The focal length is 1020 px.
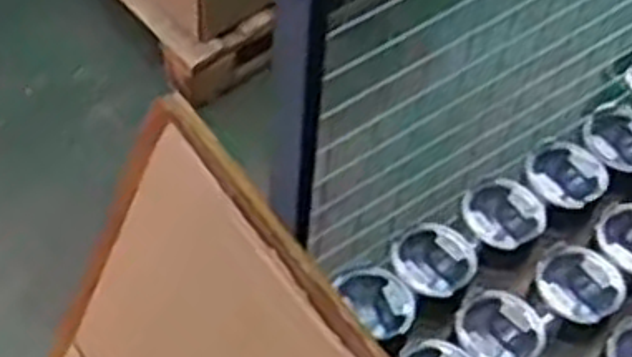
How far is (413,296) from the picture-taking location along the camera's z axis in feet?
4.12

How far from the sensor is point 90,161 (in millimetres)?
1949

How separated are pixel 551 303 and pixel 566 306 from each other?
0.67 inches

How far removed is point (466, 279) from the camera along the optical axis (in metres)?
1.28

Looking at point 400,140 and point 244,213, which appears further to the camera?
point 400,140

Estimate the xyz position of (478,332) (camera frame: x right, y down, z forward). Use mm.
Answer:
(191, 183, 1258)

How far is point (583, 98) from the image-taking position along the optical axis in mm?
1393

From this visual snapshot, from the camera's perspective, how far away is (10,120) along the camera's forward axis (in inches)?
79.79

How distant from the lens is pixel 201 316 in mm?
1169

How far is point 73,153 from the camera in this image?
1969mm

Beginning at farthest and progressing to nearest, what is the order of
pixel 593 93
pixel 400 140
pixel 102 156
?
pixel 102 156 > pixel 593 93 > pixel 400 140

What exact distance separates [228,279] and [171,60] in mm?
835

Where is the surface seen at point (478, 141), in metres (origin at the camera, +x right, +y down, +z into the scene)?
(0.198, -0.046, 1.287)

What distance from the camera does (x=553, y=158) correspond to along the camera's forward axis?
141.8 cm

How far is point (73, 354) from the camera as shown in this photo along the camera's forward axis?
1390mm

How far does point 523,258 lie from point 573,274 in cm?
6.1

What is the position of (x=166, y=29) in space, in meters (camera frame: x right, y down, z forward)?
(-0.277, -0.277, 1.865)

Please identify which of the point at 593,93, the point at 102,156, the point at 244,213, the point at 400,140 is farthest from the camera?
the point at 102,156

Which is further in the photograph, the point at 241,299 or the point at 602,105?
the point at 602,105

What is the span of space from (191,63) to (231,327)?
82.5cm

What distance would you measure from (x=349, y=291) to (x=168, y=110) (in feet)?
1.03

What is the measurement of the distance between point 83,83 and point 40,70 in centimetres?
11.0

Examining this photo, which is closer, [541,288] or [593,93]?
[541,288]
